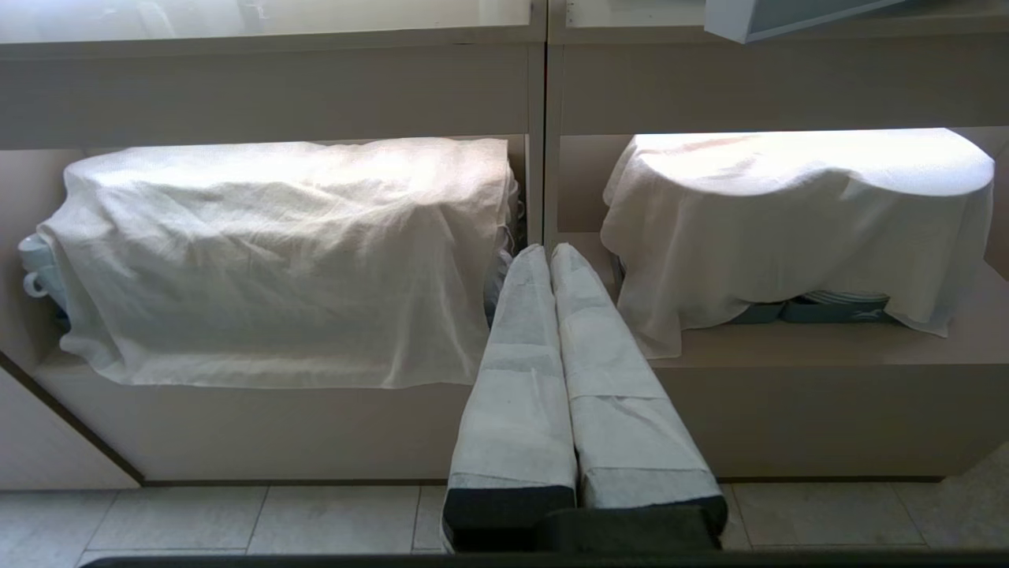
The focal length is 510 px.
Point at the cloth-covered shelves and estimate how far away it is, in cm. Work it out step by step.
Location: (267, 252)
Endpoints: (56, 263), (493, 263)
Size in the image = 493 − 56 = 437 px
Actual size ≈ 69.4 cm
Distance = focal length × actual size ÷ size in the image = 510 × 69.4 ÷ 437 = 81.0 cm
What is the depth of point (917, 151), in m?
0.75
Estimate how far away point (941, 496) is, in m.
1.07
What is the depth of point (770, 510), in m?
1.06
